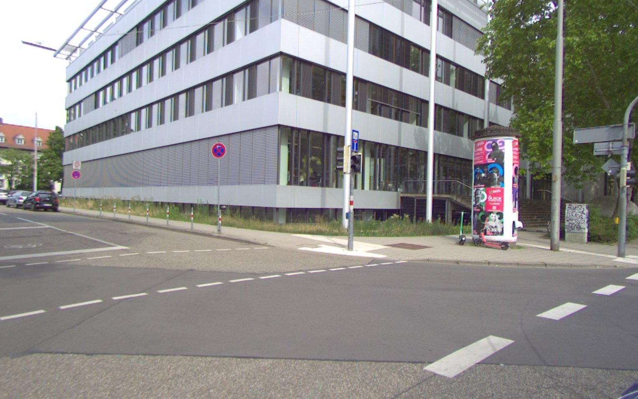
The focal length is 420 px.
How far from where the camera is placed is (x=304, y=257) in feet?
35.3

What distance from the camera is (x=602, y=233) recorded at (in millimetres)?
18558

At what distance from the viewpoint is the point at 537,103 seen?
74.5ft

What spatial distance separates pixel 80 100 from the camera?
50.3 m

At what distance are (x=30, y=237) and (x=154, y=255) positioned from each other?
6.25 metres

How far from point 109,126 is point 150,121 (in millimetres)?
10664

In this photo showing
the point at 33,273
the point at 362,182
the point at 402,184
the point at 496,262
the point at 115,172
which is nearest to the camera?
the point at 33,273

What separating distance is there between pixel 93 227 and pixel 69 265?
31.9 feet

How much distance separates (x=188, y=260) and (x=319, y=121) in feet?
52.7

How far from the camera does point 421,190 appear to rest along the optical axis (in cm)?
3378

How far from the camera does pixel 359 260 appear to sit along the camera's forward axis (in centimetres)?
1101

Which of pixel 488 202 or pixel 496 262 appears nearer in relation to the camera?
pixel 496 262

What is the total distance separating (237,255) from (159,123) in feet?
86.2

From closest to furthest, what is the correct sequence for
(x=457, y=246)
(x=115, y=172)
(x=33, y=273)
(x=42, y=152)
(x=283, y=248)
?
(x=33, y=273) → (x=283, y=248) → (x=457, y=246) → (x=115, y=172) → (x=42, y=152)

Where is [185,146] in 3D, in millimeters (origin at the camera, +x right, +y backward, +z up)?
(-9759, -29775, 3739)

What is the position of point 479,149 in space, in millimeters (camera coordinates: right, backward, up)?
(5805, -15625, 1750)

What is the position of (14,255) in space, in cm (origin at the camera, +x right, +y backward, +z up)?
(-717, -934, -128)

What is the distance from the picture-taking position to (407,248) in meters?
13.5

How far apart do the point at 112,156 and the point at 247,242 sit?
32.7 metres

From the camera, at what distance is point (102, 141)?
4268 cm

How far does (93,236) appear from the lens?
1353 centimetres

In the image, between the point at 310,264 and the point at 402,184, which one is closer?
the point at 310,264
